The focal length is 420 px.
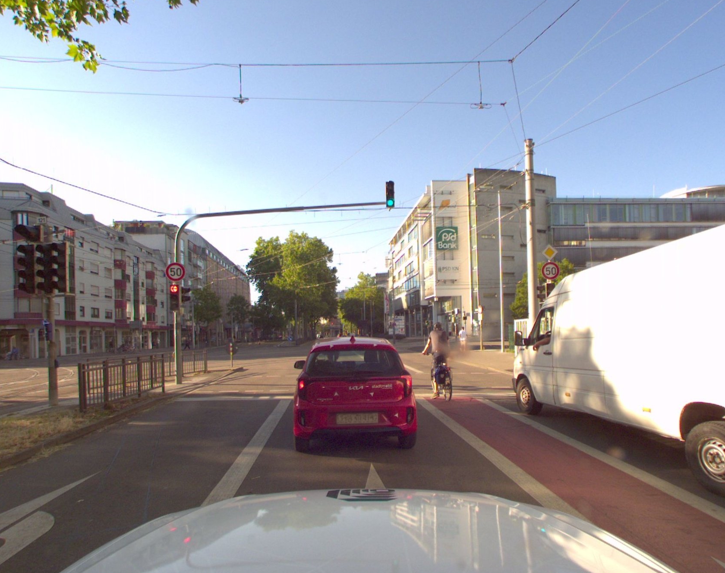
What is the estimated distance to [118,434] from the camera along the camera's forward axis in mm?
6368

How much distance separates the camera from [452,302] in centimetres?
6749

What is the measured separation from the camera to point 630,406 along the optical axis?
5.00 m

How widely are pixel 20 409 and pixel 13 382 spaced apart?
33.7 ft

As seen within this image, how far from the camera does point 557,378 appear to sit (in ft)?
21.8

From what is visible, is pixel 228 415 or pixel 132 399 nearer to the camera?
pixel 228 415

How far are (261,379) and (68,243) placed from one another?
22.5 feet

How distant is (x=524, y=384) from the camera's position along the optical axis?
7.90m

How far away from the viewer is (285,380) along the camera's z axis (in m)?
13.4

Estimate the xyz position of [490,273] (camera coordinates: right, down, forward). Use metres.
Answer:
(19.04, -1.73, 62.76)

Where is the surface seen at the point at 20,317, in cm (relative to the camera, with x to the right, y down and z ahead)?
(-3311, 298, 3997)

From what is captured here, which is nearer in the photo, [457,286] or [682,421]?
[682,421]

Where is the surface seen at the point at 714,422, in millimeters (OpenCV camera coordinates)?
(3307, 1268, 3873)

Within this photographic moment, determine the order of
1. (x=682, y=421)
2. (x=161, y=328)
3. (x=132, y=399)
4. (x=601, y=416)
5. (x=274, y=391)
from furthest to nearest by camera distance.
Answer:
(x=161, y=328)
(x=274, y=391)
(x=132, y=399)
(x=601, y=416)
(x=682, y=421)

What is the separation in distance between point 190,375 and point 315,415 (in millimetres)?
13794

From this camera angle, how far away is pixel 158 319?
7317 centimetres

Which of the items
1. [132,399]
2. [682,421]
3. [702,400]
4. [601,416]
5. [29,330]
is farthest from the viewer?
[29,330]

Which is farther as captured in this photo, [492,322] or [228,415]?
[492,322]

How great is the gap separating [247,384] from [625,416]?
402 inches

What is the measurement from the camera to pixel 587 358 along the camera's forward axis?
5.87 meters

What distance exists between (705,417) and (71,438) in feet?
26.9

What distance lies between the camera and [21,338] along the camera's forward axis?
143 ft

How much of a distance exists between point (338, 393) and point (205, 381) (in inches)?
399
